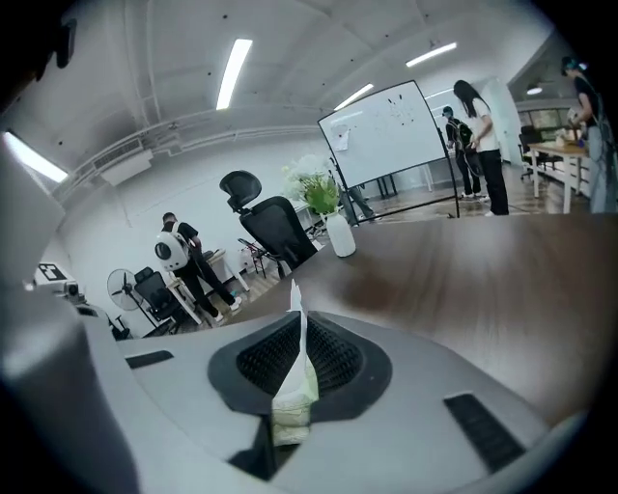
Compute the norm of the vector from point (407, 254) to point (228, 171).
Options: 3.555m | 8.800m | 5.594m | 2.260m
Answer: 3.555m
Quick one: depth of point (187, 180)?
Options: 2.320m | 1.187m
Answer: 2.320m
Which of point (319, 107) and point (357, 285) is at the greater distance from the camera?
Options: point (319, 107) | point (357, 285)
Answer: point (319, 107)
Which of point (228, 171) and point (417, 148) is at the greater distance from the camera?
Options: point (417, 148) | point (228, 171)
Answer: point (228, 171)
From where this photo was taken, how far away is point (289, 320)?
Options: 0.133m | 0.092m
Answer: 0.092m
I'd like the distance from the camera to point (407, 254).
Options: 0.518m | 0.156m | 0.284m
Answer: 0.284m
